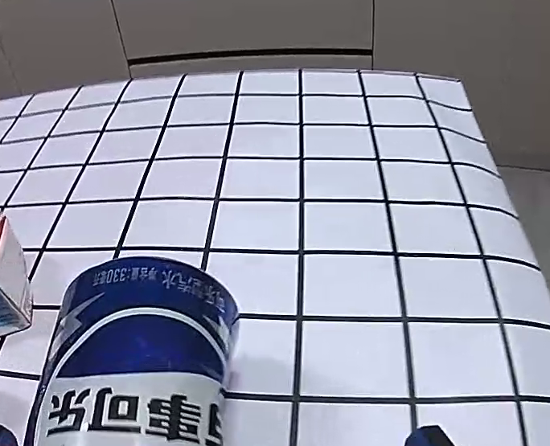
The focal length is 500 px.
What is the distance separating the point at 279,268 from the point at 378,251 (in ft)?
0.162

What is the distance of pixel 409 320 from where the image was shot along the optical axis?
206 mm

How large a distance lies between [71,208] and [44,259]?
0.042 metres

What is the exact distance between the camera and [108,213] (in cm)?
26.5

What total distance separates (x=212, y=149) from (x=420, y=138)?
0.436 feet

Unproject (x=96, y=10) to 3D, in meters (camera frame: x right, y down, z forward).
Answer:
(-0.527, -0.681, 1.366)

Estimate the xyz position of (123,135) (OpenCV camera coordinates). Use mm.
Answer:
(-102, -62, 325)

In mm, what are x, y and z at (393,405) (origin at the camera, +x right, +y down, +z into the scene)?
(47, 68, 177)

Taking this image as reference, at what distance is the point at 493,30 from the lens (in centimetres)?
135.8

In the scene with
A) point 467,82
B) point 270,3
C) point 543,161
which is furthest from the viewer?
point 543,161

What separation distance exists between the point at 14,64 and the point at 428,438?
69.39 inches

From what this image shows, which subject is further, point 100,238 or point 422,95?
point 422,95

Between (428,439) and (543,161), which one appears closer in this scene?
(428,439)

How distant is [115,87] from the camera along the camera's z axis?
38.1 cm

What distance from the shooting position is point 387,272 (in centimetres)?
22.6

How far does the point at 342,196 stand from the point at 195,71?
137.0cm

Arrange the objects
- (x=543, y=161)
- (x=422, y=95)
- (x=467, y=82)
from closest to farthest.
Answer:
(x=422, y=95), (x=467, y=82), (x=543, y=161)

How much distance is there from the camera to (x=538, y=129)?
157.3cm

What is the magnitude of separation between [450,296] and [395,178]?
0.086 metres

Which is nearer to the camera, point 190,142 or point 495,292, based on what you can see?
point 495,292

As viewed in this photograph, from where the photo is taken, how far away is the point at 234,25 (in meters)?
1.413

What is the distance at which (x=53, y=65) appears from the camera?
4.894 ft

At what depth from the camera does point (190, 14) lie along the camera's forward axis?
1.388 meters
